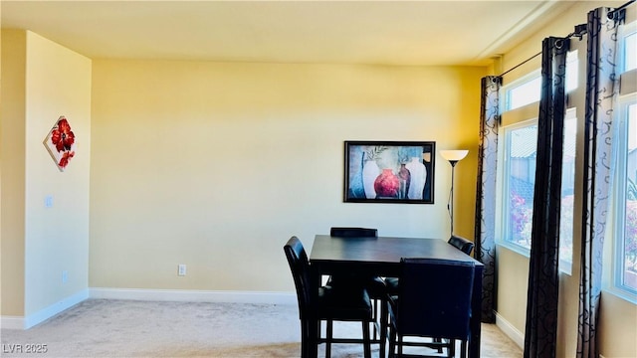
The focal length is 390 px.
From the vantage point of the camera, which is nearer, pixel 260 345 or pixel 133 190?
pixel 260 345

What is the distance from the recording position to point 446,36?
3.43 meters

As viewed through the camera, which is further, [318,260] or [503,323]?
[503,323]

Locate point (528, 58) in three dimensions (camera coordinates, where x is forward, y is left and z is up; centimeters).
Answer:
(341, -186, 107)

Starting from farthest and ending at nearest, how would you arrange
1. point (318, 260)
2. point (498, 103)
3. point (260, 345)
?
point (498, 103) > point (260, 345) > point (318, 260)

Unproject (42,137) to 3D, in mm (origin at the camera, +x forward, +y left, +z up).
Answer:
(3648, 2615, 391)

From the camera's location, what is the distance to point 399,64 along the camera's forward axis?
4.30 meters

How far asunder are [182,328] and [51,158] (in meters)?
2.09

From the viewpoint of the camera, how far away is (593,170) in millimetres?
2256

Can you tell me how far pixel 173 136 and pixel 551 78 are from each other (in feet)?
12.1

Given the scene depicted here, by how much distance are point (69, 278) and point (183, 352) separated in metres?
1.84

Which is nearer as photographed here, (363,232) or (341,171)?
(363,232)

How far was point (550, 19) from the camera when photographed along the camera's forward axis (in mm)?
3002

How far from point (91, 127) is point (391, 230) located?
3.60 m

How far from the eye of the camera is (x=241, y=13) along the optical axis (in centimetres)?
300

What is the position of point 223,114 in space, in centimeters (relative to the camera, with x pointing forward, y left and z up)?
(436, 108, 73)

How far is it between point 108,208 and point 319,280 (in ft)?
9.65

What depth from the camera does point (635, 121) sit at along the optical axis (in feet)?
7.28

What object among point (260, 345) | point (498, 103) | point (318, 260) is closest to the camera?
point (318, 260)

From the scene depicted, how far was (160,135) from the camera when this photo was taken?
436 cm

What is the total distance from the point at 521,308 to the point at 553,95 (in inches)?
73.0

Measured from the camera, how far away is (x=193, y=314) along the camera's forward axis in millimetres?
3945

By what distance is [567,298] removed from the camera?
2639 millimetres
